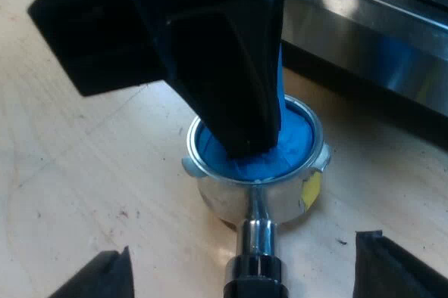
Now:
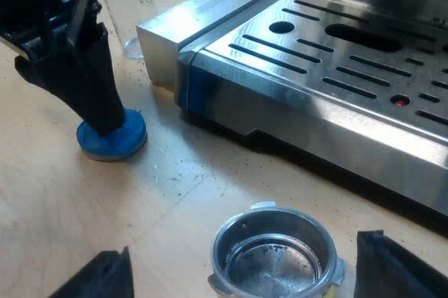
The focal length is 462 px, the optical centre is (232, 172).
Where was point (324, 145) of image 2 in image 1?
[298, 31]
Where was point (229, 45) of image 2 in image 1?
out of view
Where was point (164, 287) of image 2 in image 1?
[120, 181]
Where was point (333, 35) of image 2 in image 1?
out of view
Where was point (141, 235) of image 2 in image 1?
[95, 127]
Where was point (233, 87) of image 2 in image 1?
out of view
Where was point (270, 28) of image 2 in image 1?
out of view
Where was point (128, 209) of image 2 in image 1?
[80, 100]
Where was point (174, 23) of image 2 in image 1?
out of view
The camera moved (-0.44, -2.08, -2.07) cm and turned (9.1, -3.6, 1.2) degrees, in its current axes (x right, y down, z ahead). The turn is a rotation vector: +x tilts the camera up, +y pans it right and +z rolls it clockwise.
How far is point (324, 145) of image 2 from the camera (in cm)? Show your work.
In image 1: (298, 31)
Lens distortion: small
With the camera's turn undone = (298, 31) rotated by (-9.1, 3.6, -1.2) degrees = (323, 105)
Shift in y = 105 - 145 = -40 px
Pixels from centre = 105 - 172 = -67 px
Depth = (focal length · move down - pixels from centre · move ahead) / shift = (462 · (-2.08) - (-67) · (-2.07)) / (-40) = (-960.96 - 138.69) / (-40) = -1099.65 / (-40) = 27.5 cm
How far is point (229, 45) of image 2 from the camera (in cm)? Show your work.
In image 1: out of view, so can't triangulate
Depth by eye ≈ 33.2 cm
